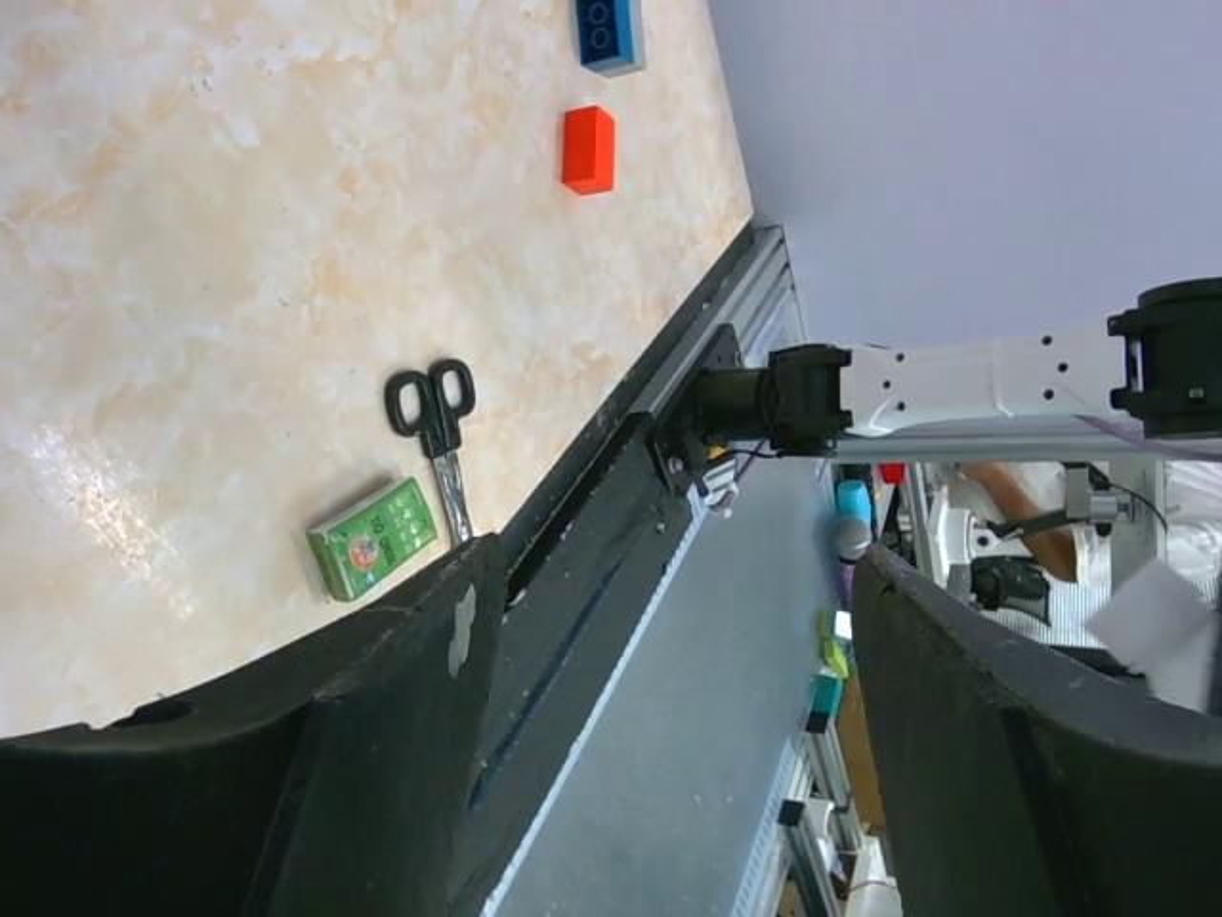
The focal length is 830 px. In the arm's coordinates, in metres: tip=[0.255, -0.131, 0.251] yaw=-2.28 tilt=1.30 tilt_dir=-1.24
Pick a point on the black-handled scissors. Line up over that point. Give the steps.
Black-handled scissors: pixel (440, 386)
Where the gripper would land: (18, 556)
Gap right in the picture ≈ 0.187 m
Gap up in the picture ≈ 0.089 m
Picture right, in the arm's axes = (cos(yaw), sin(yaw)) = (cos(-2.28), sin(-2.28)) = (-0.651, -0.759)
Picture up, in the arm's axes = (-sin(yaw), cos(yaw)) = (0.759, -0.651)
Move = gap right * picture right + gap up * picture up = 0.187 * (-0.651, -0.759) + 0.089 * (0.759, -0.651) = (-0.054, -0.200) m
Target = tip + move = (0.255, -0.131) + (-0.054, -0.200) = (0.201, -0.331) m
Length of the move = sqrt((-0.054)^2 + (-0.200)^2) = 0.207 m
Already lined up (within 0.02 m)? 0.207 >= 0.02, so no
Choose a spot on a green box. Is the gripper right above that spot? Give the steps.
Green box: pixel (373, 535)
Where the gripper would land: (18, 556)
Gap right in the picture ≈ 0.135 m
Gap up in the picture ≈ 0.009 m
Picture right, in the arm's axes = (cos(yaw), sin(yaw)) = (cos(-2.28), sin(-2.28)) = (-0.651, -0.759)
Picture up, in the arm's axes = (-sin(yaw), cos(yaw)) = (0.759, -0.651)
Move = gap right * picture right + gap up * picture up = 0.135 * (-0.651, -0.759) + 0.009 * (0.759, -0.651) = (-0.081, -0.108) m
Target = tip + move = (0.255, -0.131) + (-0.081, -0.108) = (0.174, -0.239) m
Length of the move = sqrt((-0.081)^2 + (-0.108)^2) = 0.135 m
Lined up (within 0.02 m)? 0.135 >= 0.02, so no
